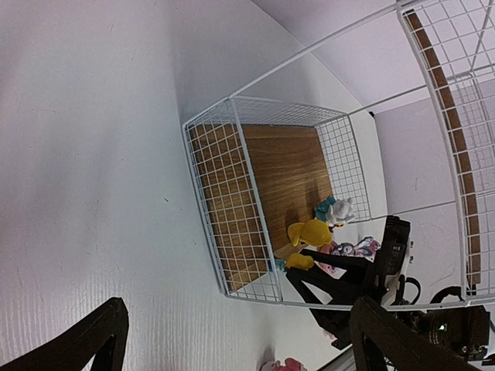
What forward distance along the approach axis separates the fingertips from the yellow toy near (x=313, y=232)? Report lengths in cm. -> 21
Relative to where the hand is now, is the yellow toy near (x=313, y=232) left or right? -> right
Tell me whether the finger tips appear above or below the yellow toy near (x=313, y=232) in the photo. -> below
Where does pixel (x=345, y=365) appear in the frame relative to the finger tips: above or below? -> below
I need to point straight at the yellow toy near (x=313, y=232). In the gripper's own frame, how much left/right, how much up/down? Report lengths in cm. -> 10 to the right, then 12 down
